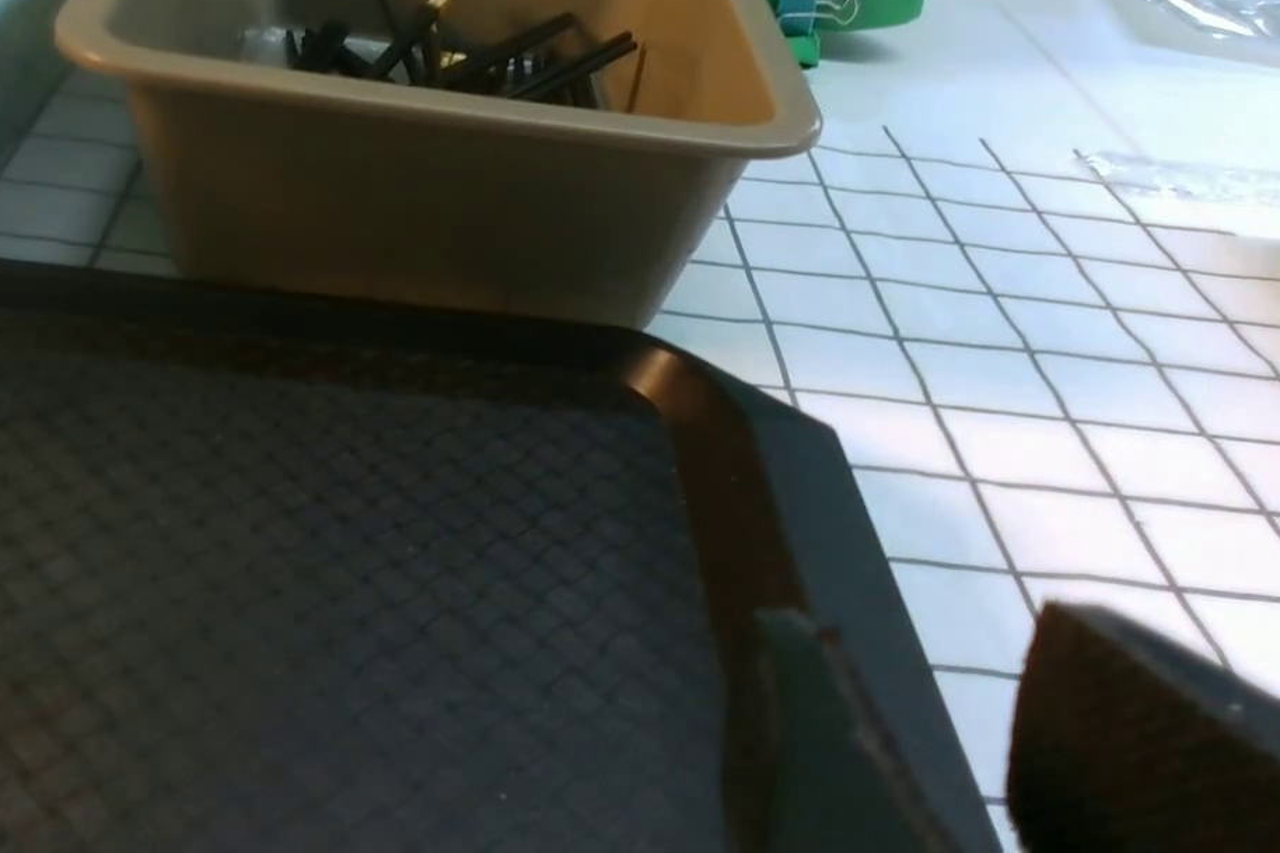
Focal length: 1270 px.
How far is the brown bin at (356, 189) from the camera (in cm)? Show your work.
Actual span ≈ 22.9 cm
Edge pixels: (57, 37), (817, 114)
Span in the image = √((817 - 57)² + (114 - 37)²) = 764 px
Depth = focal length · actual span / span in the image = 1270 · 22.9 / 764 = 38.1 cm
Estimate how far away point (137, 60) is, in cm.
35.8
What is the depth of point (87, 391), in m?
0.37
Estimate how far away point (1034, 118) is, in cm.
66.5
